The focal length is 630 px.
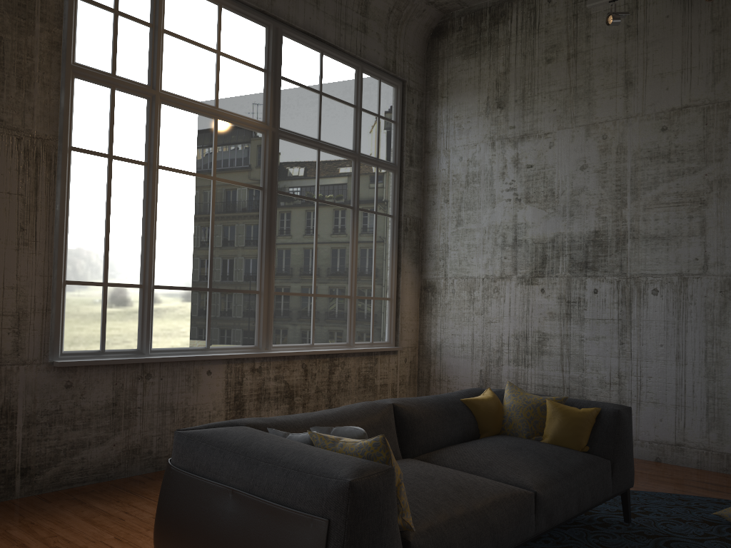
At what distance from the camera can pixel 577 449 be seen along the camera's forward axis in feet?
13.7

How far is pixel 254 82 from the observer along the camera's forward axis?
246 inches

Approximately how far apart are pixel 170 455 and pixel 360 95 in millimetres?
4503

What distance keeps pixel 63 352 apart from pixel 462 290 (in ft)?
15.2

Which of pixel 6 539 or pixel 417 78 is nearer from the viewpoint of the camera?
pixel 6 539

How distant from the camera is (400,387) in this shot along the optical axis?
7958 mm

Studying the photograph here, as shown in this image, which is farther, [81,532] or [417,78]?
[417,78]

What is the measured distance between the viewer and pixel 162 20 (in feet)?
17.9

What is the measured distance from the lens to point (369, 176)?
759 cm

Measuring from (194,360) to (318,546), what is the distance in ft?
11.9

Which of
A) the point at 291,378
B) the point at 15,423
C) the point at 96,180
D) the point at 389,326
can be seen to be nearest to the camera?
the point at 15,423

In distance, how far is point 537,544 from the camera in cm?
392

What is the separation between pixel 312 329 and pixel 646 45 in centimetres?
456

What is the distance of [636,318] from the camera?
648 centimetres

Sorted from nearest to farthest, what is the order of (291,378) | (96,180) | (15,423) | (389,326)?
(15,423), (96,180), (291,378), (389,326)

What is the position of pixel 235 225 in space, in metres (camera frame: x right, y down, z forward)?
(-1.25, -0.66, 6.08)

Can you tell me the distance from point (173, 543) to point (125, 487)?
7.33 ft

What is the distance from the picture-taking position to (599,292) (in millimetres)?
6735

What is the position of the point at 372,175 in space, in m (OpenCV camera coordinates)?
(0.09, -1.44, 7.64)

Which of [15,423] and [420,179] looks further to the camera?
[420,179]

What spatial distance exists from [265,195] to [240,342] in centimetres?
149

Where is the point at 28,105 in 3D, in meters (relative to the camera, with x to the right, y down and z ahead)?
(-2.44, -1.36, 4.57)

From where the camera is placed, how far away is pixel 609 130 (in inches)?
265
